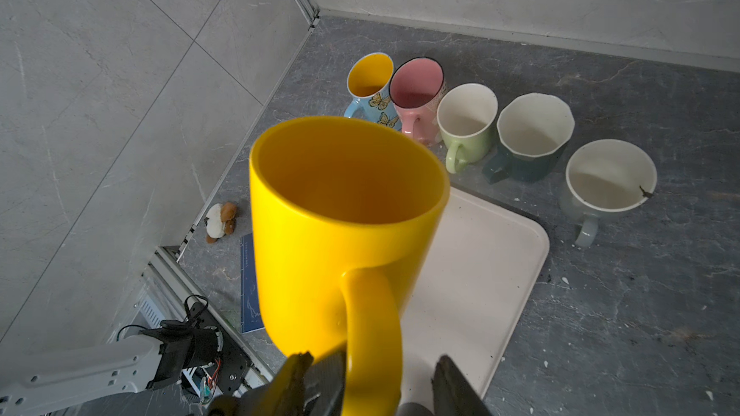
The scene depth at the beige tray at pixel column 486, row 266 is 16.9in.
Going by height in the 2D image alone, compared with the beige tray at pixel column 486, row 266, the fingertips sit lower.
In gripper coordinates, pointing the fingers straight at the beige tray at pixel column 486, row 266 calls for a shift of 6.7in right and 7.1in down.
